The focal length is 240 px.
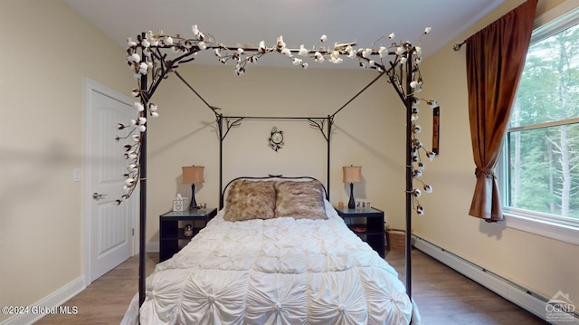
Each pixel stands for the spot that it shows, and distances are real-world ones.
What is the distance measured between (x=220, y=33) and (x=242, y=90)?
37.2 inches

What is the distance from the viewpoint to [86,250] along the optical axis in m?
2.39

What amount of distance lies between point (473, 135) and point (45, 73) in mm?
3934

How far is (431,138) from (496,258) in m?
1.55

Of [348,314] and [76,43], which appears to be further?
[76,43]

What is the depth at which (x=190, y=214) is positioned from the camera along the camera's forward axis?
2992mm

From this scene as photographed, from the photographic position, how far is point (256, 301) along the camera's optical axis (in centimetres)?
132

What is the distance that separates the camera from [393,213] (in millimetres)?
3686

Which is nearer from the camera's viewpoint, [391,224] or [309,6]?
[309,6]

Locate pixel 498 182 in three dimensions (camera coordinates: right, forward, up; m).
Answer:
(2.03, 2.29, -0.19)

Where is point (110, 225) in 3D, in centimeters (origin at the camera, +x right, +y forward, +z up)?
(-210, 277, -74)

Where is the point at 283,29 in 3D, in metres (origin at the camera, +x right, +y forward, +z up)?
(-0.06, 2.56, 1.44)

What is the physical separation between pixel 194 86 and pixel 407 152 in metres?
3.10

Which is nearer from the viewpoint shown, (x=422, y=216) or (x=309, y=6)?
(x=309, y=6)

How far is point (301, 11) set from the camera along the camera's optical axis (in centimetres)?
226

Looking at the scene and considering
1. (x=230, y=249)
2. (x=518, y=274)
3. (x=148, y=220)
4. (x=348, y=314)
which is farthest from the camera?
(x=148, y=220)

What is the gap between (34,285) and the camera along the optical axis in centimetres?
187

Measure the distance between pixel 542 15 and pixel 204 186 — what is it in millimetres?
3953

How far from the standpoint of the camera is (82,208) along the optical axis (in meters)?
2.35

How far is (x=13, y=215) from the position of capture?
68.0 inches

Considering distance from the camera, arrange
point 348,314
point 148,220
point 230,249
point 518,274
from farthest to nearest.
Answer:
point 148,220 → point 518,274 → point 230,249 → point 348,314

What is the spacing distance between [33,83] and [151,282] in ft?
6.11

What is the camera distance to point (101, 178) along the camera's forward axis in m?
2.62
